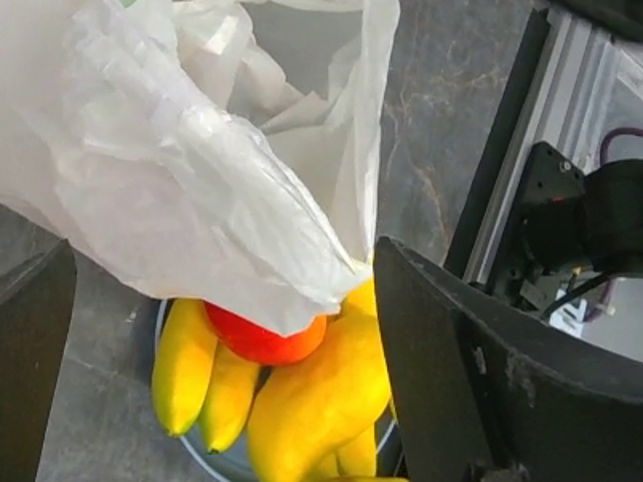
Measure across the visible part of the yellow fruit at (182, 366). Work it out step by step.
True size ≈ 3.3 cm
Edges: (156, 361), (211, 372)
Size in the image = √((211 - 156)² + (372 - 361)²) = 56 px
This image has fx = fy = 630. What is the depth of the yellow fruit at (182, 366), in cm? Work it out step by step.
Distance = focal length × true size / size in the image = 630 × 3.3 / 56 = 37.1 cm
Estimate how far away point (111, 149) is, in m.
0.23
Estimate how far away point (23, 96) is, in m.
0.26
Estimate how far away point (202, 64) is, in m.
0.35
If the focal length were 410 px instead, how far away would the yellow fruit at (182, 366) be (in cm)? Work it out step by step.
Distance = focal length × true size / size in the image = 410 × 3.3 / 56 = 24.2 cm
